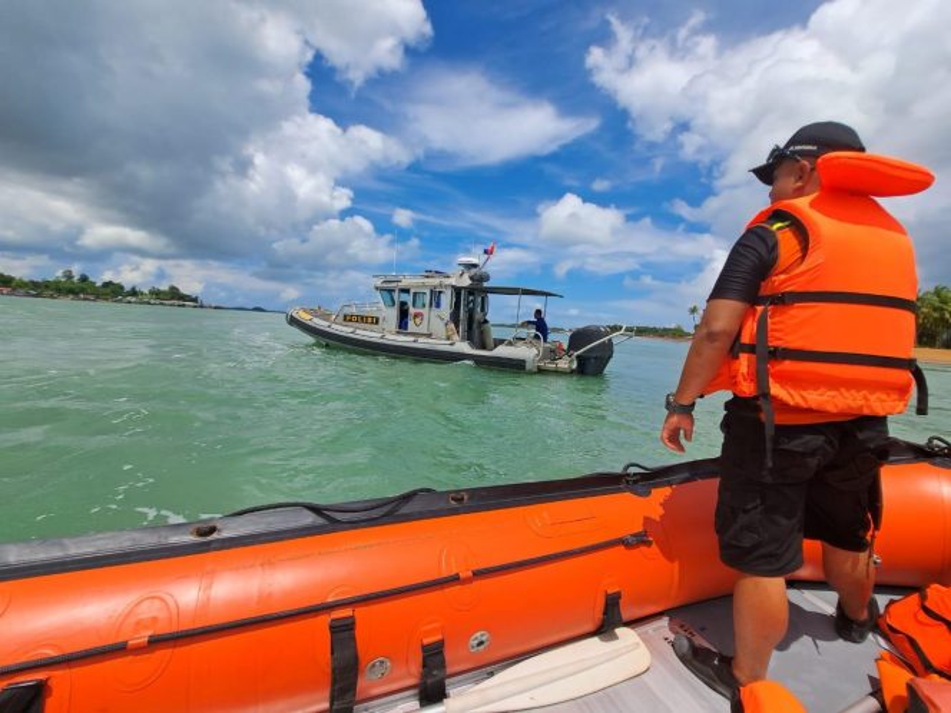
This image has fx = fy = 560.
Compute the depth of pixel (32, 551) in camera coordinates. 4.9 feet
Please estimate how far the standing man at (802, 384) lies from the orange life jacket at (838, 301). 0.8 feet
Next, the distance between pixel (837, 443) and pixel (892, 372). 0.8 feet
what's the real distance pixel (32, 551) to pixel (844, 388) 7.2 feet
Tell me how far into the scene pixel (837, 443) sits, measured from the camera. 5.0 feet
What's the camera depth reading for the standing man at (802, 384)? 4.8 feet
